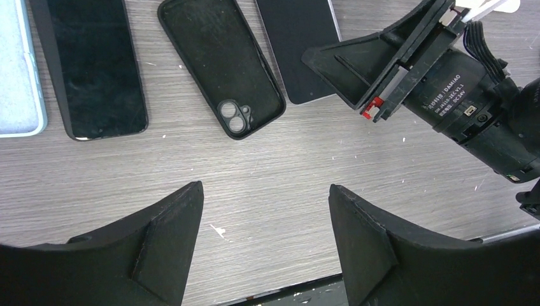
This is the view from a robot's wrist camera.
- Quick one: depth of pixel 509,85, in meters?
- ~0.191 m
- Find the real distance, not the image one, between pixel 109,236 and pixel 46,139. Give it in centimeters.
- ~24.5 cm
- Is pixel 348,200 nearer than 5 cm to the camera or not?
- No
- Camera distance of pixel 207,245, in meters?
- ~0.326 m
